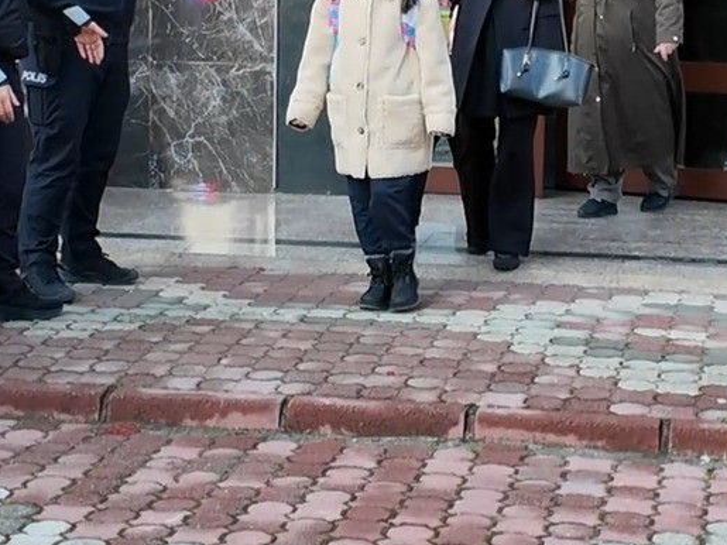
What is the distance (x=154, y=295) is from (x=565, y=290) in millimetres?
1685

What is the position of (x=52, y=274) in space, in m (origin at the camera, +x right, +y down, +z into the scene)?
(-1.22, 0.01, 7.62)

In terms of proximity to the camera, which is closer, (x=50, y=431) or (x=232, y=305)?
(x=50, y=431)

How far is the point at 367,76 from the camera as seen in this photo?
7.47 metres

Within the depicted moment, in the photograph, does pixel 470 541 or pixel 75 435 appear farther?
pixel 75 435

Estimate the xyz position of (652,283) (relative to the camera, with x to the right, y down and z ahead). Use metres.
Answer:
(1.21, 0.04, 8.13)

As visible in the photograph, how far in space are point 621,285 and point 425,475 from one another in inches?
98.4

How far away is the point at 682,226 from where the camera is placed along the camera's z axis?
30.6 ft

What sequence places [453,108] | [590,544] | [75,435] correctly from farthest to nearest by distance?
[453,108] → [75,435] → [590,544]

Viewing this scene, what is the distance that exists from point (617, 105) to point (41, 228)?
334cm

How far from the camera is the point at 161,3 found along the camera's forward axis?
9943mm

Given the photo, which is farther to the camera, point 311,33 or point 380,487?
point 311,33

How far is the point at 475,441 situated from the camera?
615 centimetres

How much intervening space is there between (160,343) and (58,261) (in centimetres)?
106

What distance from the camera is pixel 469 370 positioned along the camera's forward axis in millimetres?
6697

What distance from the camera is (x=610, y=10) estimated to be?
31.4ft

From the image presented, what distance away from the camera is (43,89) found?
7536mm

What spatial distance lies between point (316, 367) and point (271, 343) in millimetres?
377

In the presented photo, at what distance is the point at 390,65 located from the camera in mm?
7465

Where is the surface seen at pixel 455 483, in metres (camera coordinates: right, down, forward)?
(0.27, 0.62, 5.73)

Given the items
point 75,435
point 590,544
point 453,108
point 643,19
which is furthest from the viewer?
point 643,19

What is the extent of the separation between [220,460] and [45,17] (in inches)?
90.4

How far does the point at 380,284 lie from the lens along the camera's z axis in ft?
25.0
